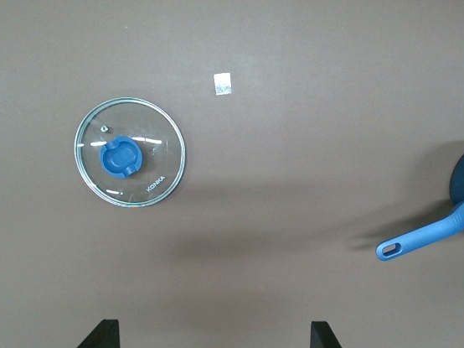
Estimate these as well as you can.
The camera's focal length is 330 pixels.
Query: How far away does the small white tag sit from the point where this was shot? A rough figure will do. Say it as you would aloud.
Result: forty-nine centimetres
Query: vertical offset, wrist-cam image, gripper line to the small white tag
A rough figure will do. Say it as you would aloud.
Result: twenty-two centimetres up
